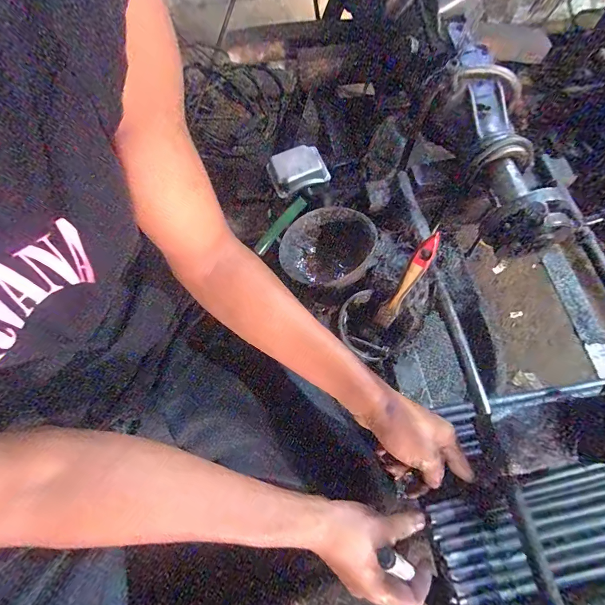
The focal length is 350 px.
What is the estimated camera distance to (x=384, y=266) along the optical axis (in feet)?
1.460

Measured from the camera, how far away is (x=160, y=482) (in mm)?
307

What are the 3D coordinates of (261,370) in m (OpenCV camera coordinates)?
(-0.051, 0.086, 0.444)

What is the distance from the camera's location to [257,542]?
308mm

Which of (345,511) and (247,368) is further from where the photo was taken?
(247,368)

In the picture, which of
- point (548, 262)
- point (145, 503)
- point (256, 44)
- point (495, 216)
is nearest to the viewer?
point (145, 503)

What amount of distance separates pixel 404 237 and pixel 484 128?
0.167 m

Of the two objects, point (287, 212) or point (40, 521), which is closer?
point (40, 521)

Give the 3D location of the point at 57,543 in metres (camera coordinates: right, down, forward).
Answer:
(-0.187, 0.183, 0.268)

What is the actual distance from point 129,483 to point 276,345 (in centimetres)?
18.1

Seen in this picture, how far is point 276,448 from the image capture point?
1.416ft

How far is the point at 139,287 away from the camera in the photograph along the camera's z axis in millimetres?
351

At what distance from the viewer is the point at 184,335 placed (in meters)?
0.413

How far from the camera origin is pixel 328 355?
1.192 ft

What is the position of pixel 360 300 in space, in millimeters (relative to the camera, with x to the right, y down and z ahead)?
(74, -3, 446)

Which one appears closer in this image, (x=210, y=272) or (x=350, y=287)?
(x=210, y=272)

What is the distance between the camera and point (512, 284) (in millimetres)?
1195

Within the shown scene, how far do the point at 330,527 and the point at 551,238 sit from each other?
372mm

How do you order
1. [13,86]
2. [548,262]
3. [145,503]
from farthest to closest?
[548,262] > [145,503] > [13,86]

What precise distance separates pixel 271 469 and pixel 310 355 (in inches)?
6.28

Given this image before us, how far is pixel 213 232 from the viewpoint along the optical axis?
338 mm

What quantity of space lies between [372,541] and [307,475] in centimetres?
11.5

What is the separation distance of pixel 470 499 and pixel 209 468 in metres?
0.271
